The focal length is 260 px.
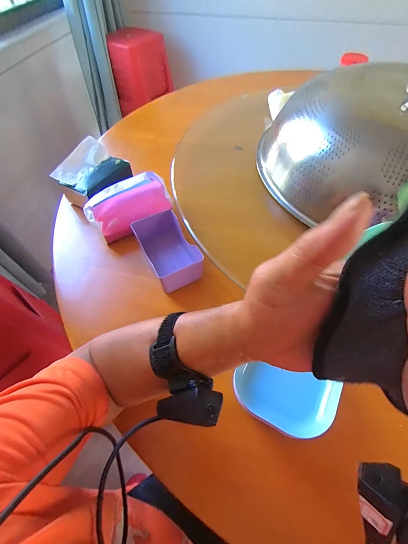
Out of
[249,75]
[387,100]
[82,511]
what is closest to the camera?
[82,511]

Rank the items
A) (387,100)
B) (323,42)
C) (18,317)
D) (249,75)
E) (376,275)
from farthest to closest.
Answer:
(323,42) > (249,75) > (18,317) > (387,100) > (376,275)

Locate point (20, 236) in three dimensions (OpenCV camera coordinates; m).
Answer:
(-0.823, -0.160, 1.153)

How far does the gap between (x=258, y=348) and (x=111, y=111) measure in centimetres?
183.3

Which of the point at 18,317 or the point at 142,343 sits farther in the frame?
the point at 18,317

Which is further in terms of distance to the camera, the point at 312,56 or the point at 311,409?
the point at 312,56

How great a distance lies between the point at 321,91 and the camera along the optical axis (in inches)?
20.54

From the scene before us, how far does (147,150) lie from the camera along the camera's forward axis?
0.775 meters

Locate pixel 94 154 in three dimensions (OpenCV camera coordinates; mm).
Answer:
(-256, -273, 600)

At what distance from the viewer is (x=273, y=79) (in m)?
1.037

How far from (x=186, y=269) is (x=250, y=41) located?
1962mm

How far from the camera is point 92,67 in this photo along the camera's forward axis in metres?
1.421

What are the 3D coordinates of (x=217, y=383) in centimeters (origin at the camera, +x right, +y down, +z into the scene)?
(2.0, 17.0, 39.3)

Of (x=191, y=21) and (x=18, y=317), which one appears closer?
(x=18, y=317)

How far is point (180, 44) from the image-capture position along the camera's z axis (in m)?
1.630

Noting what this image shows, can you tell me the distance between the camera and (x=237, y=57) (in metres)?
1.718

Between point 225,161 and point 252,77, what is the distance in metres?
0.617

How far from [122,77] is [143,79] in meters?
0.116

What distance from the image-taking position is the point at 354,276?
15.5 centimetres

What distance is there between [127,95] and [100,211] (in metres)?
1.371

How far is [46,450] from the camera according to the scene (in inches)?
8.33

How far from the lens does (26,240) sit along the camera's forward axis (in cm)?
118.6

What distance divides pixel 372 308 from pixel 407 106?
0.591 meters
